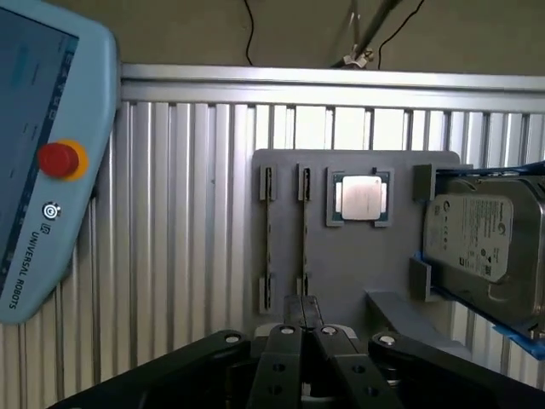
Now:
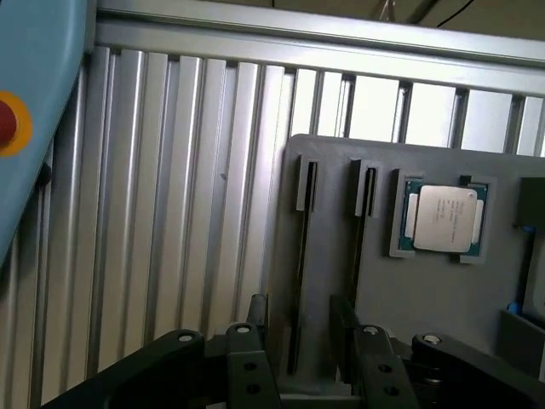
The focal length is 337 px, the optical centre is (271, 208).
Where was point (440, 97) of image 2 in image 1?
[355, 114]
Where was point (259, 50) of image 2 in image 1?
[229, 94]
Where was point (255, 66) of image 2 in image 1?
[227, 105]
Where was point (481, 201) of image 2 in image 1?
[385, 184]
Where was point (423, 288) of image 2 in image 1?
[354, 246]
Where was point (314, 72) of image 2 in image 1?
[267, 106]
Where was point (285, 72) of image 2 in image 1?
[248, 108]
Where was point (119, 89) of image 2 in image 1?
[137, 129]
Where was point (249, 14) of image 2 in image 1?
[220, 71]
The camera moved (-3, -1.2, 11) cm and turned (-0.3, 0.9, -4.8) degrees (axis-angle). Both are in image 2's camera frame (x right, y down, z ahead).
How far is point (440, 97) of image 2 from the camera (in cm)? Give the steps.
In image 1: (355, 114)
Lens distortion: small
Corrected for the turn = (355, 114) rotated by (0.3, -0.9, 4.8) degrees = (357, 120)
Shift in x = 357 − 440 = -83 px
Pixels from centre = 357 − 271 = 86 px
Depth = (focal length × move right − pixels from centre × move ahead) ÷ shift = (337 × (-3) − 86 × 11) ÷ (-83) = (-1011 − 946) ÷ (-83) = -1957 ÷ (-83) = 23.6 cm
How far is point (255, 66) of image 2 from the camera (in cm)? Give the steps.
In image 1: (227, 105)
Lens distortion: small
Corrected for the turn = (227, 105) rotated by (0.3, -0.9, 4.8) degrees = (230, 99)
Shift in y = 99 − 66 = 33 px
Pixels from centre = 99 − 208 = -109 px
Depth = (focal length × move down − pixels from centre × move ahead) ÷ shift = (337 × (-1.2) − (-109) × 11) ÷ 33 = (-404.4 − (-1199)) ÷ 33 = 794.6 ÷ 33 = 24.1 cm
